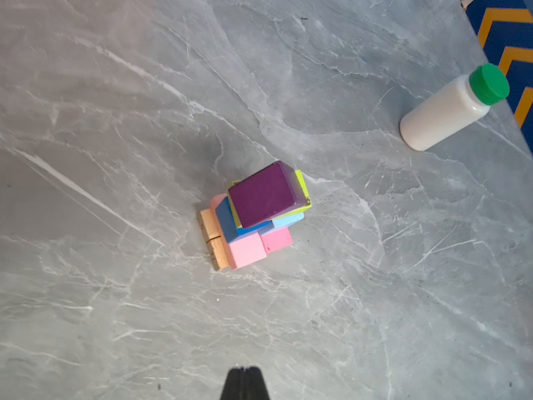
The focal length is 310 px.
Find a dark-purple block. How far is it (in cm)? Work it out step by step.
Position in the image: (266, 195)
Edge pixels: (234, 206), (297, 180)
Size in pixels = sqrt((297 - 234)^2 + (206 - 180)^2) = 68 px
Physical size: about 4.7 cm
Distance = focal length * physical size / size in pixels = 310 * 4.7 / 68 = 21.4 cm
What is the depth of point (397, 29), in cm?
47.7
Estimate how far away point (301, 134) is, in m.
0.354
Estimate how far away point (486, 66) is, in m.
0.327
